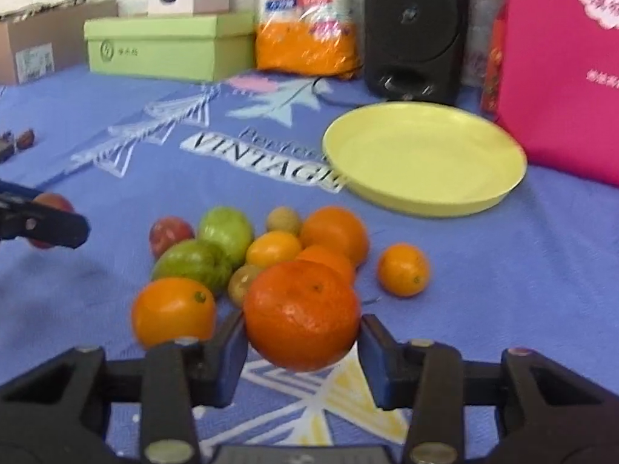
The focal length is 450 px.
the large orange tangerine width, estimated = 3 centimeters
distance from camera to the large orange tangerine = 12 centimeters
